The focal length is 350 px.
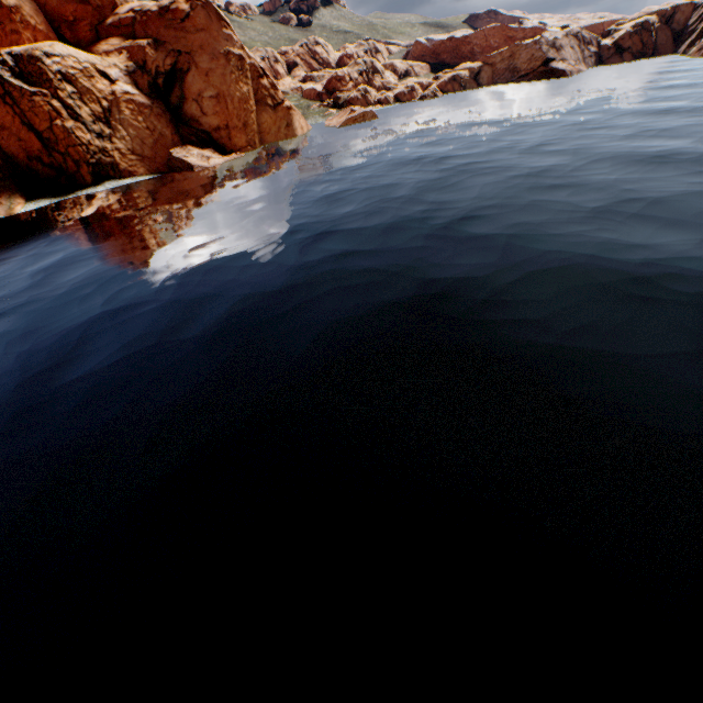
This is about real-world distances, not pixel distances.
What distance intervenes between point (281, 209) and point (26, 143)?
4278 cm

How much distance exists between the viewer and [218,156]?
53062 mm

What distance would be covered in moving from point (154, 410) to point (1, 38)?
66944 millimetres

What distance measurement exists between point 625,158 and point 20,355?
40954mm

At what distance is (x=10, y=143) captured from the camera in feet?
149

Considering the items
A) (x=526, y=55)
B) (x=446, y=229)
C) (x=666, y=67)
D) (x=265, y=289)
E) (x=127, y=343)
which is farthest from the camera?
(x=526, y=55)

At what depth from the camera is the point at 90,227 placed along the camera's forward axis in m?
33.1

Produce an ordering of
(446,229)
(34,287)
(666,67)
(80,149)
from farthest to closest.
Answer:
(666,67), (80,149), (34,287), (446,229)

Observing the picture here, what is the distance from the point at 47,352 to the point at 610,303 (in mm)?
24242

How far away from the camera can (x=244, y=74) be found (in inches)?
2120

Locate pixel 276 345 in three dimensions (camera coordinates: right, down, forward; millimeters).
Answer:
(-3065, -246, 14320)

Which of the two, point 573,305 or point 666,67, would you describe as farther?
point 666,67

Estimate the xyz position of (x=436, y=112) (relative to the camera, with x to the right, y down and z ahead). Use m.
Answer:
(15.25, -42.80, 62.97)

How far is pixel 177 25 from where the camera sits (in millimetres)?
50062

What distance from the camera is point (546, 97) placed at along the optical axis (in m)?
58.7

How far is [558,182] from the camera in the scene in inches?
979

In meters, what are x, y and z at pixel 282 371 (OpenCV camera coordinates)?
(-2.53, 0.75, 12.96)

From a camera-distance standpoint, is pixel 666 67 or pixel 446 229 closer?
pixel 446 229

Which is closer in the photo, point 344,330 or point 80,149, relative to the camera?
point 344,330

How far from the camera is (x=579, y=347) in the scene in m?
11.8

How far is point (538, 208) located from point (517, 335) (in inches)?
532

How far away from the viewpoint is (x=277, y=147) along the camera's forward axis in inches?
2213

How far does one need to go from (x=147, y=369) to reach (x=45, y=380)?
447 centimetres
